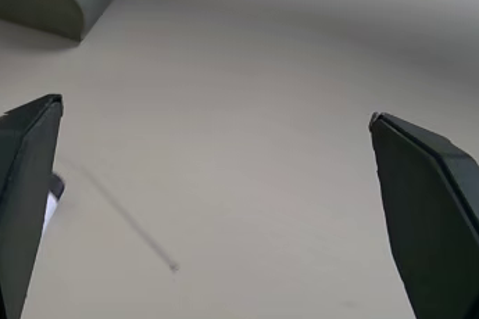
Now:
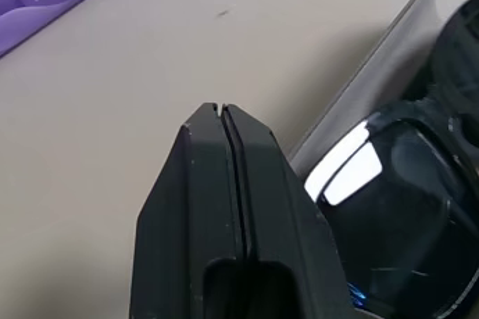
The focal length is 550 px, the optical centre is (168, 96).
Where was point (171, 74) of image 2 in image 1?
out of view
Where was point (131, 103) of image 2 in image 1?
out of view
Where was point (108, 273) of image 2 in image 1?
out of view
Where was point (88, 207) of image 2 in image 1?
out of view
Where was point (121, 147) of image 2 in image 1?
out of view
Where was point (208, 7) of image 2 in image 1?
out of view
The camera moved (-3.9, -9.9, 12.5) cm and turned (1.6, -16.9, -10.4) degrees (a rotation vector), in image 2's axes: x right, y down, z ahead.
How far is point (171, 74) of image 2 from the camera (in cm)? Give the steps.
Same point in image 1: out of view, so can't triangulate
Estimated depth: about 20.6 cm
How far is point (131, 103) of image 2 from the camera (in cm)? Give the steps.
Same point in image 1: out of view, so can't triangulate
Estimated depth: about 19.5 cm
